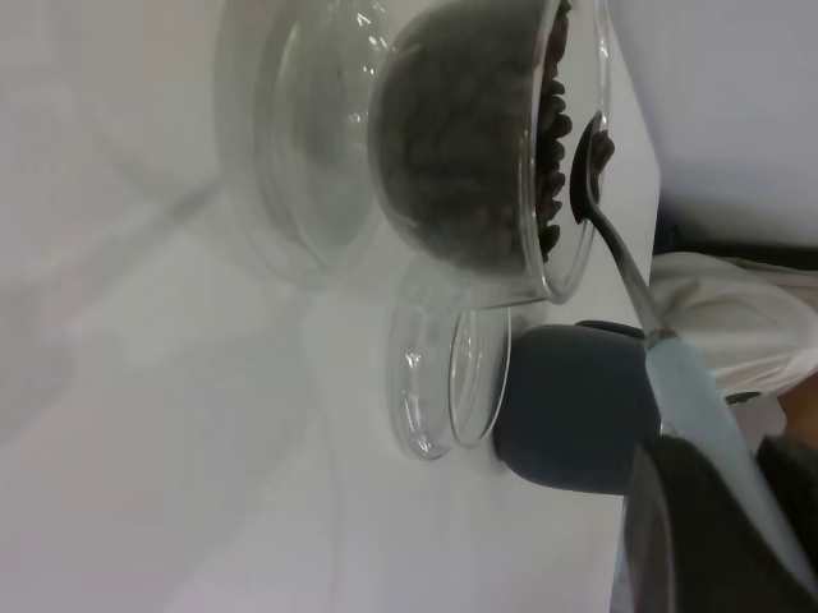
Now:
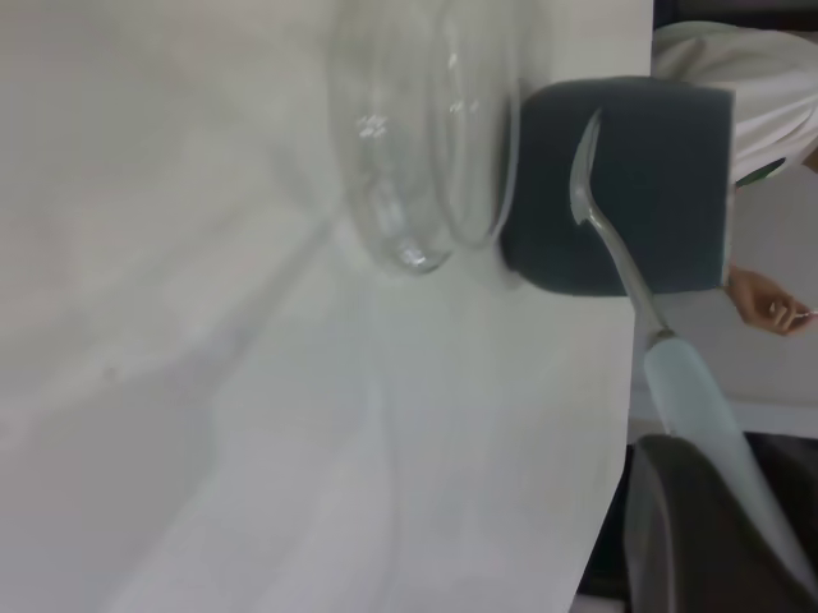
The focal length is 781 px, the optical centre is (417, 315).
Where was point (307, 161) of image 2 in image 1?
[370, 382]
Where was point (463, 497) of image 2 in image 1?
out of view
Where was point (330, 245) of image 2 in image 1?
[374, 435]
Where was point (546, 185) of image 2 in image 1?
[528, 407]
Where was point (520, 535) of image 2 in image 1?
out of view
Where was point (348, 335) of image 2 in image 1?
[374, 496]
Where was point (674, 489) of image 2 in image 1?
on the gripper
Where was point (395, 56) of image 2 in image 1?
[432, 316]
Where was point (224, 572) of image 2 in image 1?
out of view
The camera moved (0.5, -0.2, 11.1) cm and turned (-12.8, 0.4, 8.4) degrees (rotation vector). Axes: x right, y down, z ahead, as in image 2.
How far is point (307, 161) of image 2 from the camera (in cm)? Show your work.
In image 1: (370, 382)
Lens distortion: small
Corrected for the turn = (370, 382) rotated by (12.8, -0.4, -8.4) degrees = (362, 214)
Shift in x = 362 - 307 = 55 px
Pixels from centre = 362 - 417 = -55 px
Depth = (focal length · move right - pixels from centre · move ahead) / shift = (781 · 0.5 - (-55) · 11.1) / 55 = (390.5 - (-610.5)) / 55 = 1001 / 55 = 18.2 cm
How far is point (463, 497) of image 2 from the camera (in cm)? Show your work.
In image 1: out of view, so can't triangulate
Depth by eye ≈ 31.6 cm
